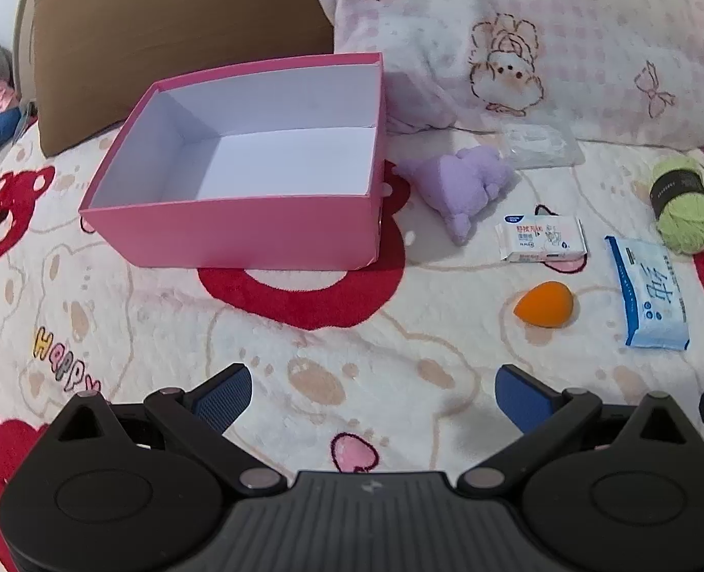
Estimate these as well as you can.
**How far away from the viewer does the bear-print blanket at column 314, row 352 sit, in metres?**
Roughly 0.33 m.

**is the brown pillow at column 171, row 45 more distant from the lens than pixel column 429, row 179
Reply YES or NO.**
YES.

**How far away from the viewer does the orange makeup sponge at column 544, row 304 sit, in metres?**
Estimated at 0.31 m.

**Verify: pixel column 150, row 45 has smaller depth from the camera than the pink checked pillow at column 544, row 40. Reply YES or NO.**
NO.

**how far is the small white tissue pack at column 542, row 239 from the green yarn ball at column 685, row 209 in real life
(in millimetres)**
Around 185 mm, point to point.

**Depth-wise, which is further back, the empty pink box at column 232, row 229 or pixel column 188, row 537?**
The empty pink box at column 232, row 229 is the more distant one.

